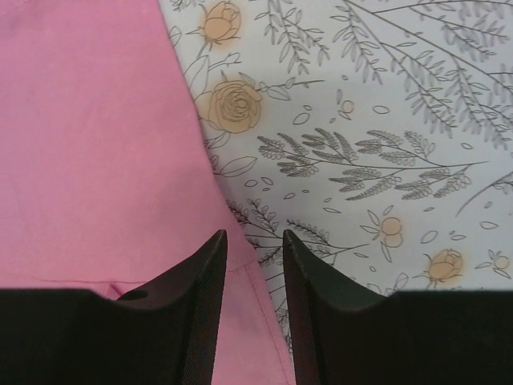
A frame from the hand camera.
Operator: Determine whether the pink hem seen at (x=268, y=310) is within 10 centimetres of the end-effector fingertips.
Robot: yes
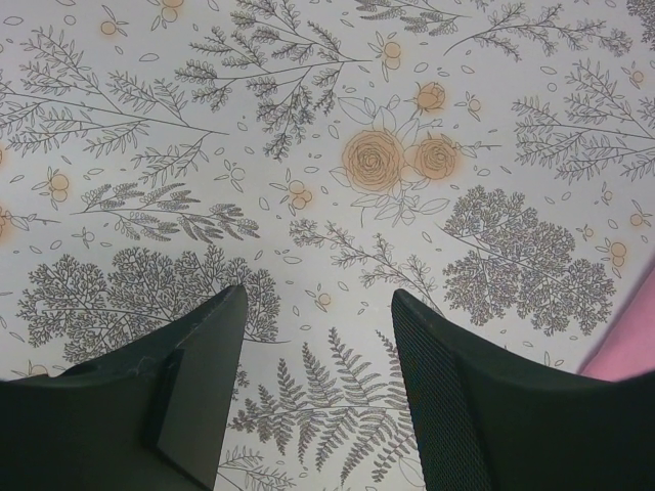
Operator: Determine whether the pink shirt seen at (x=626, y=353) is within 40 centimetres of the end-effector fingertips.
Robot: yes
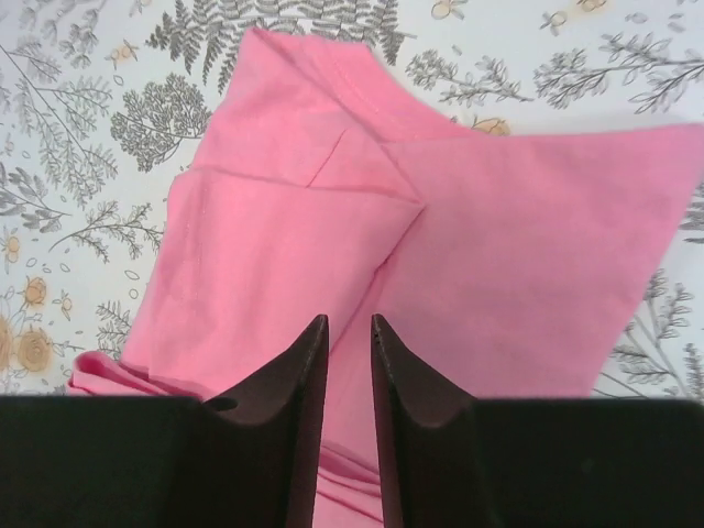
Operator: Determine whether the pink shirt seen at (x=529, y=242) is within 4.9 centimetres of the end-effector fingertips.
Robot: no
